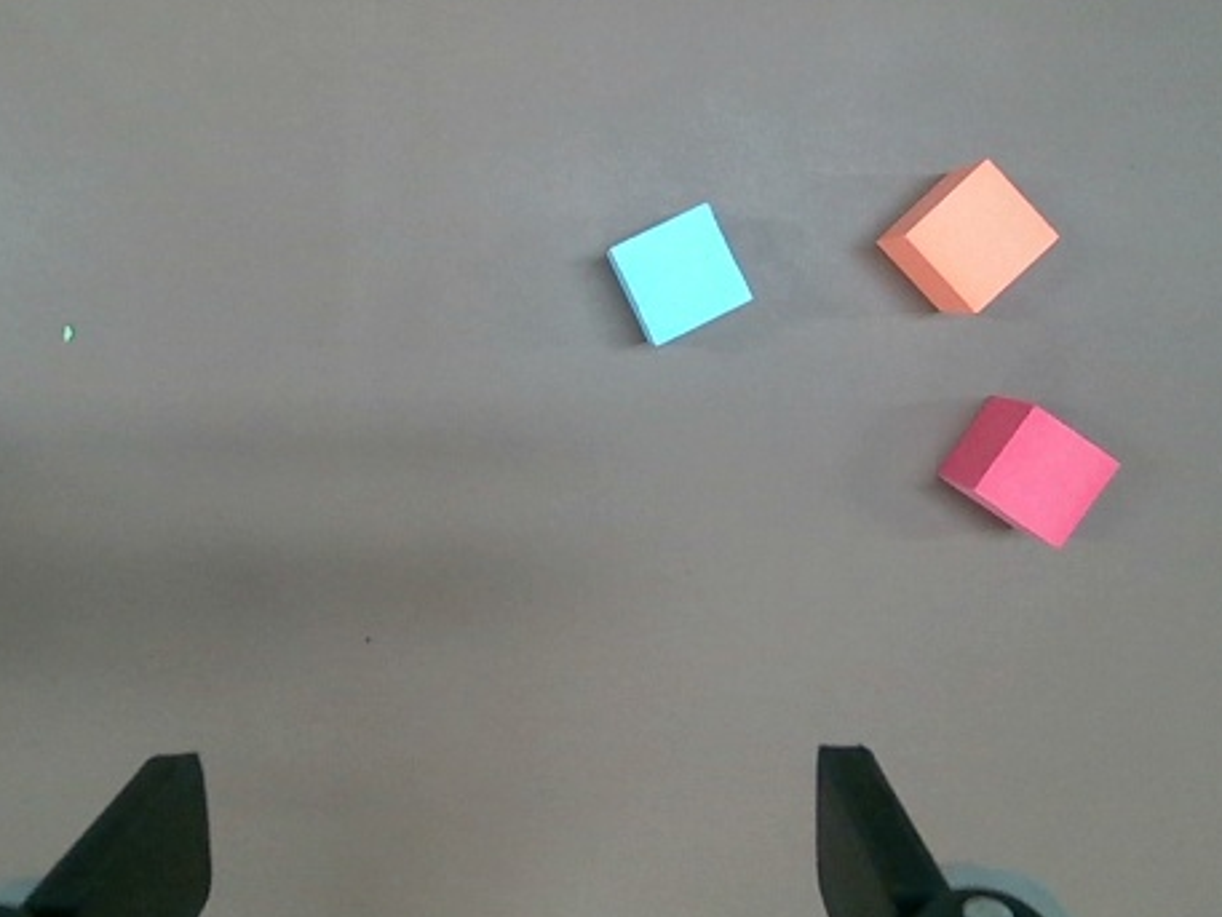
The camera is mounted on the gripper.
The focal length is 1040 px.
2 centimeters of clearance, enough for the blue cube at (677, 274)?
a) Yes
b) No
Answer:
b) No
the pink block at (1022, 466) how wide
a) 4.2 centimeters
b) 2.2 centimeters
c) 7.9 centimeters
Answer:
c) 7.9 centimeters
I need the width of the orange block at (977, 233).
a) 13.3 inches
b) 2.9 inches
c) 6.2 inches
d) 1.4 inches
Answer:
b) 2.9 inches
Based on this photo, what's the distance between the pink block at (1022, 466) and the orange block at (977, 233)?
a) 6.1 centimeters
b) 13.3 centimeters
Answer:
b) 13.3 centimeters
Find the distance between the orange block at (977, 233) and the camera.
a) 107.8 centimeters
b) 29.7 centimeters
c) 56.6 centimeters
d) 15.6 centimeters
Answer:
c) 56.6 centimeters
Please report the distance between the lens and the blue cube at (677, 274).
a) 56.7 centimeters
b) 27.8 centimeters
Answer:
a) 56.7 centimeters
